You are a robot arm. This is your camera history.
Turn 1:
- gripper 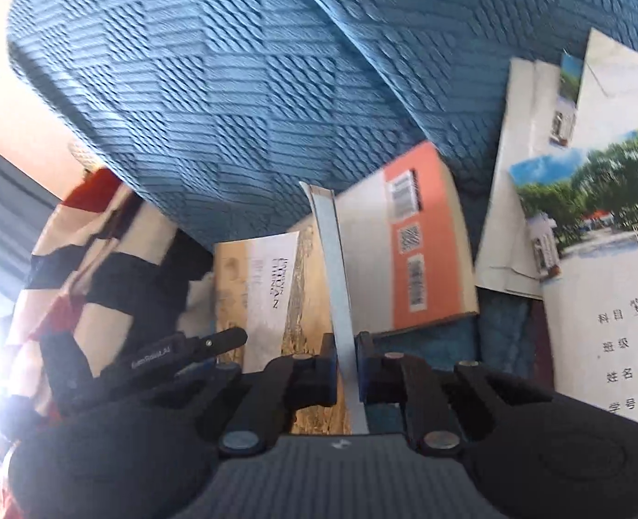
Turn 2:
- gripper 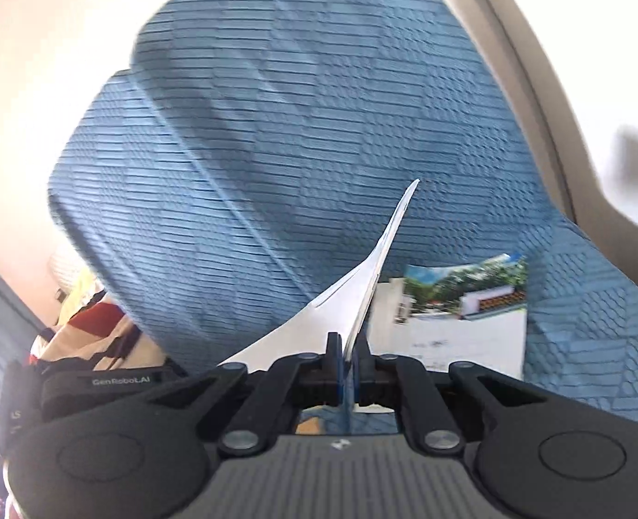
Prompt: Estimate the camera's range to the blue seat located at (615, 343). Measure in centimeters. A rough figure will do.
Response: 22

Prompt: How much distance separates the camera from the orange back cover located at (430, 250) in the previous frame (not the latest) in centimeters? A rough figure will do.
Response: 23

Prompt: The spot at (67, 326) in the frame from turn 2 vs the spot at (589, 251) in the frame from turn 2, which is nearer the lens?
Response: spot at (589, 251) in the frame from turn 2

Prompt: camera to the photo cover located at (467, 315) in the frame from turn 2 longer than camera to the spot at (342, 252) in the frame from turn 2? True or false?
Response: False.

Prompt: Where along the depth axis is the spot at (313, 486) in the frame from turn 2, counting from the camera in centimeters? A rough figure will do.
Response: 5

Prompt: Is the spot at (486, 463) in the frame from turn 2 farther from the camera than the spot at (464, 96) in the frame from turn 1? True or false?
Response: False.

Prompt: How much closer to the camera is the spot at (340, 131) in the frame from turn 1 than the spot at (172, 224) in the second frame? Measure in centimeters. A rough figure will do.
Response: 20

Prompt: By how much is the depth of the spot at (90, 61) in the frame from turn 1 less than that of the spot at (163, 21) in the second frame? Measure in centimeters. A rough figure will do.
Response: 5

